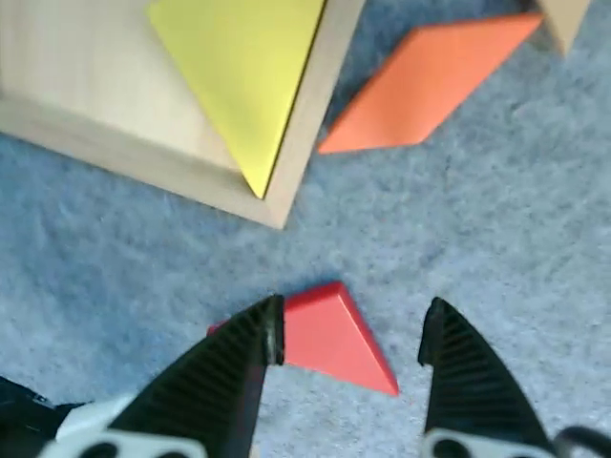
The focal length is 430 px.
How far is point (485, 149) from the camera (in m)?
0.15
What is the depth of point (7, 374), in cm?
24.6
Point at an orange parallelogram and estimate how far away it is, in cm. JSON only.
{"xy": [429, 80], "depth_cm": 13.1}
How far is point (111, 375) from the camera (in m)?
0.23
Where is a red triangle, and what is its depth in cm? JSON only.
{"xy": [335, 339], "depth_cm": 19.0}
